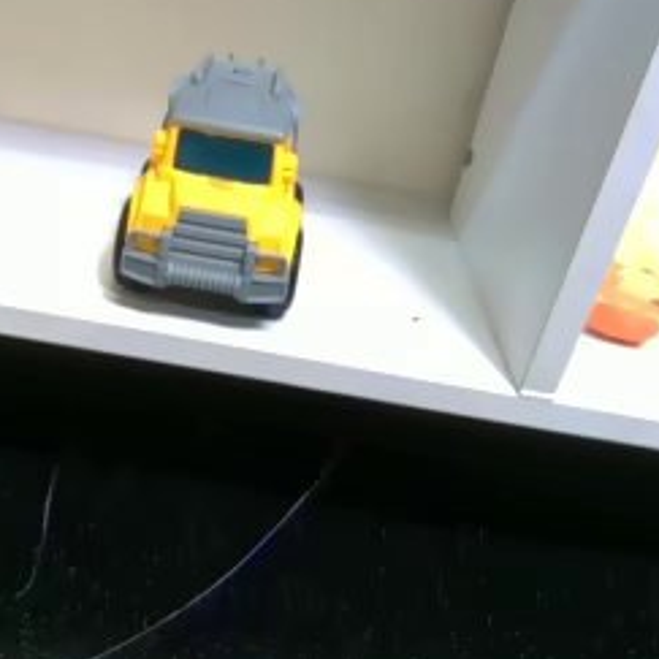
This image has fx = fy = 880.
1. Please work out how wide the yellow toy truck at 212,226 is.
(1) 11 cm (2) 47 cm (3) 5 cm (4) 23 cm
3
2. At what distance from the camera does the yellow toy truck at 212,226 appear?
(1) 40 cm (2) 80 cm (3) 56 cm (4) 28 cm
4
